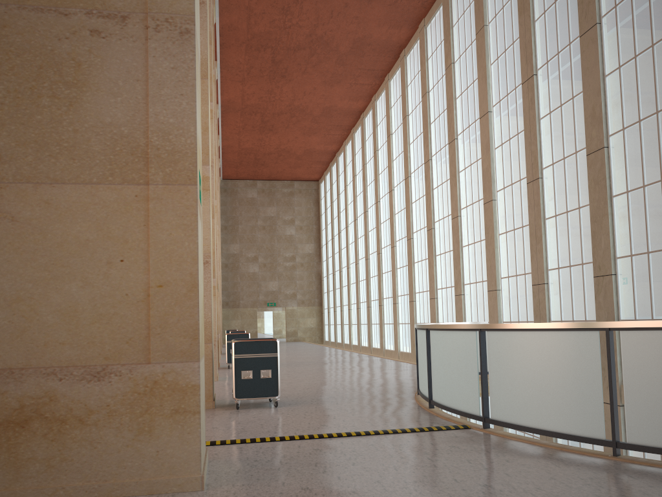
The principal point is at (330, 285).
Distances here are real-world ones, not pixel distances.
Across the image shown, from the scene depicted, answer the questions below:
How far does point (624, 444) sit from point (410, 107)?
90.3ft

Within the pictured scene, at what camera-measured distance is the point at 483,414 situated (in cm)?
954

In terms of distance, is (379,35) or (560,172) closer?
(560,172)

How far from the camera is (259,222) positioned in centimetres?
6100

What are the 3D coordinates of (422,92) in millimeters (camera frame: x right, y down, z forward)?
(4759, -10074, 29764)

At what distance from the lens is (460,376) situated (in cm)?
1032

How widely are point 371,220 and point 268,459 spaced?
3410 cm

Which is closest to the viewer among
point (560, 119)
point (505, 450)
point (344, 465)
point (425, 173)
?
point (344, 465)

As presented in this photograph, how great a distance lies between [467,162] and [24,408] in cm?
2176

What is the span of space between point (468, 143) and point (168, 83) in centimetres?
1989

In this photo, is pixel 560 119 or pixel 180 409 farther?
pixel 560 119

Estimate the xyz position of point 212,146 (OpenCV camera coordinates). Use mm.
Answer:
(-4144, -4868, 19986)

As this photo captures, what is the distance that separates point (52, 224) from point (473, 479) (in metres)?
5.63

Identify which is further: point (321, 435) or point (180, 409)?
point (321, 435)

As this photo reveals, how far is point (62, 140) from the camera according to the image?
654cm

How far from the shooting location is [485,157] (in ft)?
74.6

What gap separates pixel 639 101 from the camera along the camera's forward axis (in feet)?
47.6

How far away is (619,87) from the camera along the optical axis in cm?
1527

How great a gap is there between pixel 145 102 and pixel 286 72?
30531 millimetres

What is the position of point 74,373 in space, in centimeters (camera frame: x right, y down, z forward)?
(-286, 97, 636)

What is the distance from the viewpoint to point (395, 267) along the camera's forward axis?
35011 millimetres

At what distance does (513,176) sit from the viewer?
2087 cm

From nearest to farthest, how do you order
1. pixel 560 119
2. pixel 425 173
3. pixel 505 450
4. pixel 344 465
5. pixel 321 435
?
pixel 344 465 < pixel 505 450 < pixel 321 435 < pixel 560 119 < pixel 425 173
